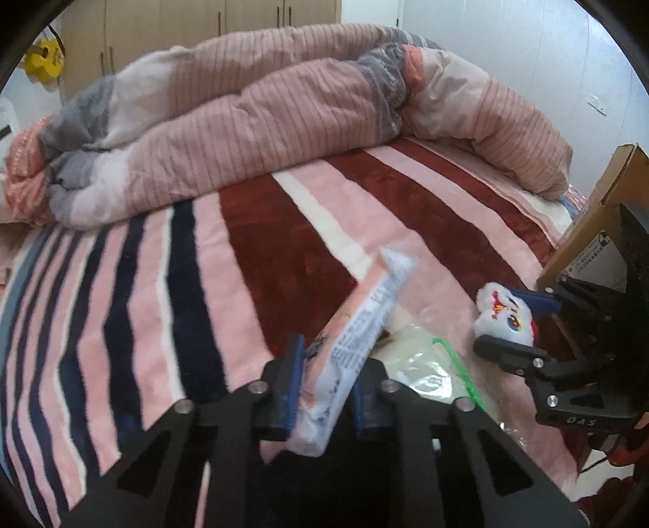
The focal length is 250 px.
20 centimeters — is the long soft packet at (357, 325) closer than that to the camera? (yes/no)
yes
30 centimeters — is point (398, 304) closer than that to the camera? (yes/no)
yes
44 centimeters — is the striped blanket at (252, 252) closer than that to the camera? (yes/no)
yes
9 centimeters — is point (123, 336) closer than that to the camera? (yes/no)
no
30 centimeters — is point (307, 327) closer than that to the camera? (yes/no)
yes
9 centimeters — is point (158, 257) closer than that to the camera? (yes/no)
no
